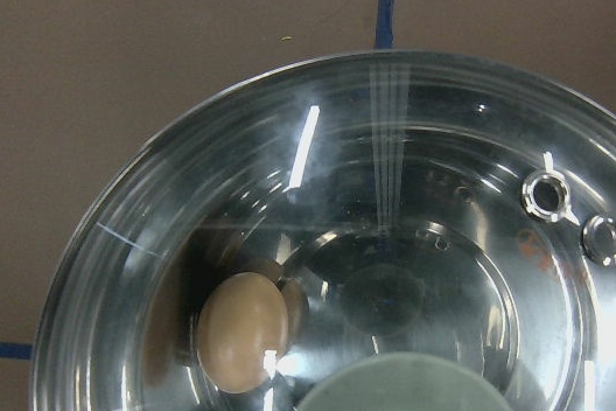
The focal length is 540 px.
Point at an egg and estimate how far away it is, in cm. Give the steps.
Position in the image: (242, 324)
Edge pixels: (204, 371), (281, 294)
Span in the image = √((281 - 204)² + (371 - 294)²) = 109 px
True span ≈ 4.9 cm
Distance = focal length × true span / span in the image = 540 × 4.9 / 109 = 24.3 cm
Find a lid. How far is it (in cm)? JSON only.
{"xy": [504, 201], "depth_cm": 23.4}
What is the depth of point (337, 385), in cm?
16.2
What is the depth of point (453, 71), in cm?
18.0
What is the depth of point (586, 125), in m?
0.183
